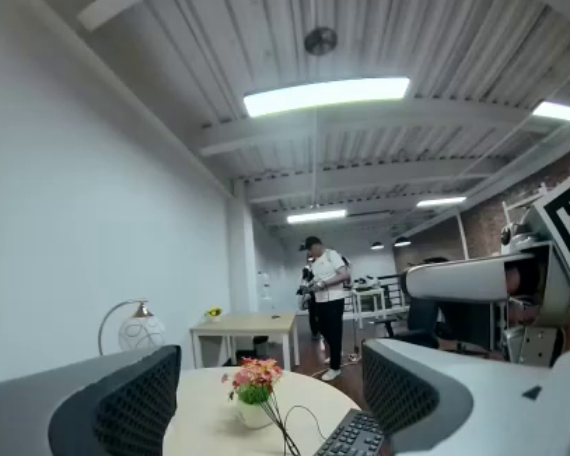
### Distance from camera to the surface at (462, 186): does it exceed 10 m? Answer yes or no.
no

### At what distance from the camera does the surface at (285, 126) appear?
2.16 m

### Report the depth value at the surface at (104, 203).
1.11 m

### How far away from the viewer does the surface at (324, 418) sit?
0.49 m

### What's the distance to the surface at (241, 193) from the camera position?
3.71 m

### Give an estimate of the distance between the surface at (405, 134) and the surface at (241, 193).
2.83 m

